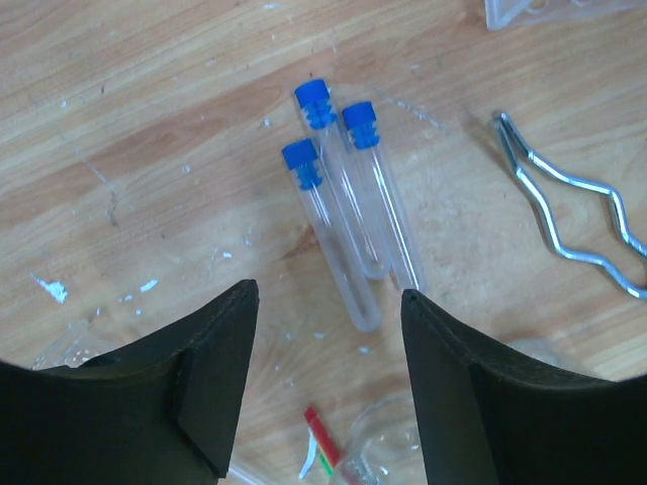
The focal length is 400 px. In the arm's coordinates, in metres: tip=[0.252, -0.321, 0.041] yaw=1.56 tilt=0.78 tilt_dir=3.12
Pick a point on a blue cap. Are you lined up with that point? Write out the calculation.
Blue cap: at (313, 91)
Spot straight below the gripper: (327, 282)
Offset right in the image: about -0.007 m
Offset up in the image: about 0.078 m
Image right, in the arm's axes = (cos(yaw), sin(yaw)) = (cos(1.56), sin(1.56)) = (0.011, 1.000)
Image up, in the arm's axes = (-sin(yaw), cos(yaw)) = (-1.000, 0.011)
Move = offset right * image right + offset up * image up = -0.007 * (0.011, 1.000) + 0.078 * (-1.000, 0.011) = (-0.078, -0.006) m
Target = tip + move = (0.252, -0.321) + (-0.078, -0.006) = (0.174, -0.327) m
Length of the move = sqrt((-0.078)^2 + (-0.006)^2) = 0.078 m
Lined up (within 0.02 m)? 0.078 >= 0.02, so no
